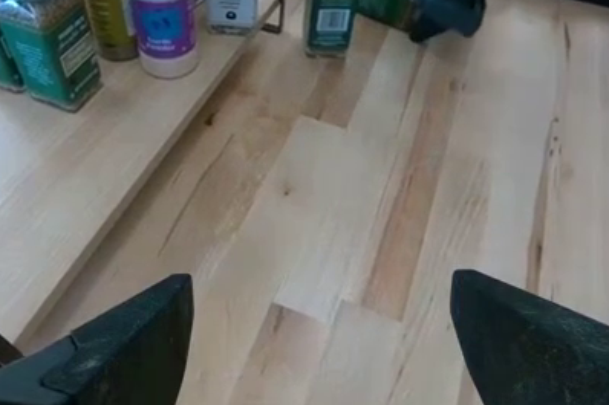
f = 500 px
Q: In a 180-degree rotated copy of this photo, is the gripper to the right of the jar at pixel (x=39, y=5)?
a) no
b) yes
A: a
Q: Would the jar be left of centre in a horizontally flipped copy of this image?
a) no
b) yes
A: a
